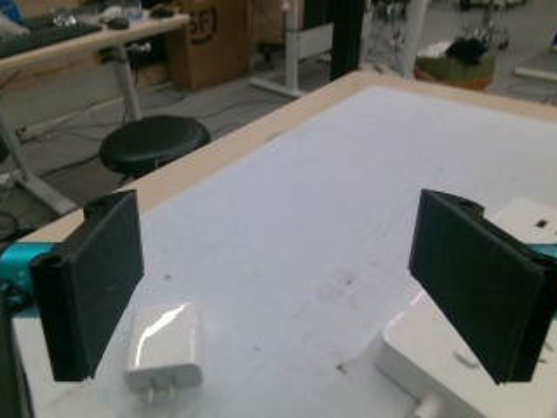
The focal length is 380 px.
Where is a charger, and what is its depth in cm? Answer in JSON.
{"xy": [166, 347], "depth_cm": 23.9}
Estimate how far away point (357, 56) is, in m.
1.456
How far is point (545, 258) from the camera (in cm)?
6.5
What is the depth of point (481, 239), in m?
0.078
